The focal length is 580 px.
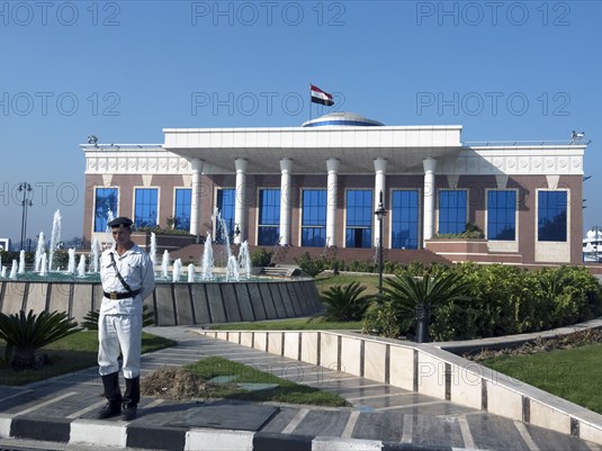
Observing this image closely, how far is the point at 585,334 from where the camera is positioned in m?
9.37

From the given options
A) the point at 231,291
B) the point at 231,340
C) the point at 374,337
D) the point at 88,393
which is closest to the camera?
the point at 88,393

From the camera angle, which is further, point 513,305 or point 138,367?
point 513,305

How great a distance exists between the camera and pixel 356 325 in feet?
37.5

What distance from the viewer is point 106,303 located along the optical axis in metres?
5.78

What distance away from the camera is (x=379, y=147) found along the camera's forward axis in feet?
149

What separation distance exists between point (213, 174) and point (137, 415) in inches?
2019

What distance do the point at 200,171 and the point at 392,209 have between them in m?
17.7

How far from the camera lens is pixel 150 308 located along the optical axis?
1425 cm

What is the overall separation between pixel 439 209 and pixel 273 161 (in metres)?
15.3

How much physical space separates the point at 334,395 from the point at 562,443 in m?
2.39

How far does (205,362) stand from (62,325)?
2127 millimetres

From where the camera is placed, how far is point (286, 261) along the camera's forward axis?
4481 cm

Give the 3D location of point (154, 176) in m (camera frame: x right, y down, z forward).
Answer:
(-14.19, -4.81, 56.36)

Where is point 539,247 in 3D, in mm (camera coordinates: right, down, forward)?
(20245, 1907, 49262)

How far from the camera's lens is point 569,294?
10784 millimetres

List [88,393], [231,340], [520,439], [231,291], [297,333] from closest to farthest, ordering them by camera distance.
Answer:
[520,439] < [88,393] < [297,333] < [231,340] < [231,291]

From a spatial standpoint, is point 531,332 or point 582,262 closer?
point 531,332

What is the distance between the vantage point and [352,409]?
5988 mm

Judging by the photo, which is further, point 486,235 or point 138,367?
point 486,235

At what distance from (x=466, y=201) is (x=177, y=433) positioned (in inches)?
1903

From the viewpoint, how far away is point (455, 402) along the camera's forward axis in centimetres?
656

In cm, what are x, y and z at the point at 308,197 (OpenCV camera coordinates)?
(74, -264, 5447)
